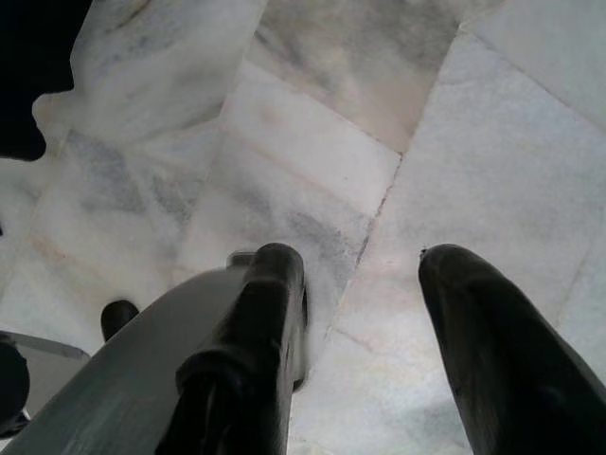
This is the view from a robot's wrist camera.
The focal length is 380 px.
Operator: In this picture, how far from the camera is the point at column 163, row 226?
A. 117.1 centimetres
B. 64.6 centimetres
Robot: B. 64.6 centimetres
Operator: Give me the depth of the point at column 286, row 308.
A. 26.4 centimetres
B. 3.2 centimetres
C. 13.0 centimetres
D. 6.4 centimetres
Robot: D. 6.4 centimetres
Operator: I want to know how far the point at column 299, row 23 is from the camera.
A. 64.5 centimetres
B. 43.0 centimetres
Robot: A. 64.5 centimetres
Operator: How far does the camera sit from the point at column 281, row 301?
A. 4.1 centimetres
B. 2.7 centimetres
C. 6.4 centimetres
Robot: C. 6.4 centimetres
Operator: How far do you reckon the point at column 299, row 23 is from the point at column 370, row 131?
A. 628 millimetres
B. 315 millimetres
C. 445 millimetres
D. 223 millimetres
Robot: D. 223 millimetres
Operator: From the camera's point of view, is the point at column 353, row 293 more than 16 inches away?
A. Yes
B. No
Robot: A. Yes
